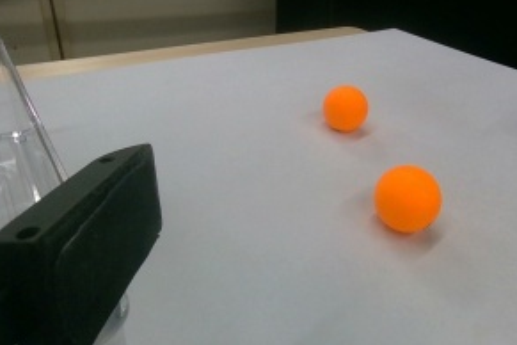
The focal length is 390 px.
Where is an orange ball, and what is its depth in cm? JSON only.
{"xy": [407, 191], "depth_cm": 21.9}
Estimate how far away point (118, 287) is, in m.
0.071
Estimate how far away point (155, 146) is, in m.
0.290
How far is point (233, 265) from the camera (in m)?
0.203
